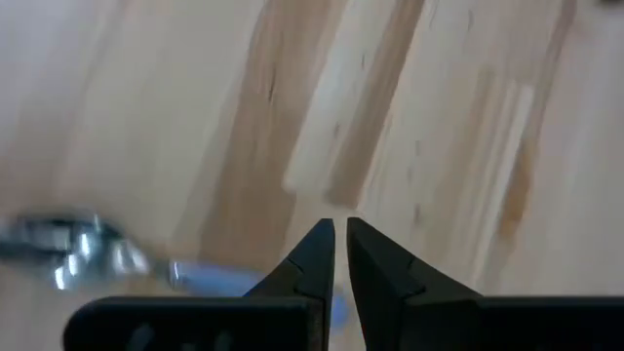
Is the straight-line distance from the robot's fingertips to the spoon at [74, 250] more than 0.3 m? Answer yes or no. Answer: No
Is the spoon at [74, 250] to the right of the purple-blue handle at [207, 279] or to the left of it, in the image? Answer: Left
